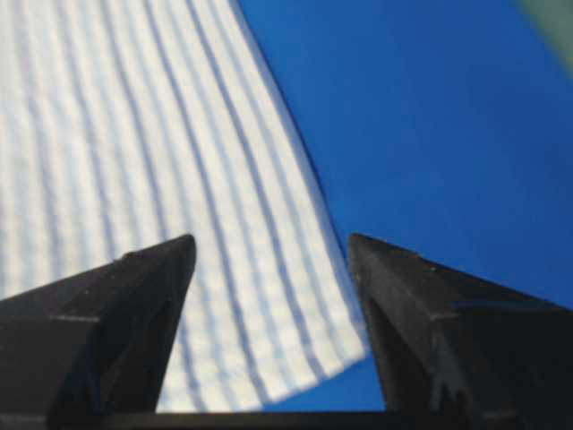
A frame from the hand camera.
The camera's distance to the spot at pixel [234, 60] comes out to 36 centimetres.
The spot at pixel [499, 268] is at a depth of 30 centimetres.
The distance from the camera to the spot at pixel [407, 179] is 32 centimetres.
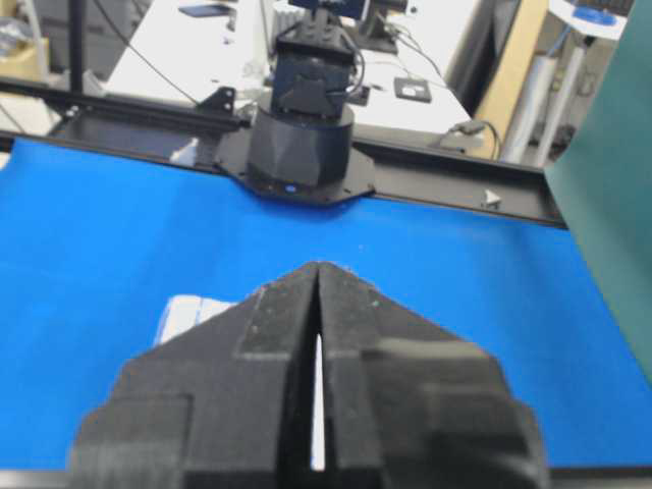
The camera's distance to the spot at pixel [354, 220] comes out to 77 centimetres.
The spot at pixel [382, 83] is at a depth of 130 centimetres.
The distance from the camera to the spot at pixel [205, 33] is 140 centimetres.
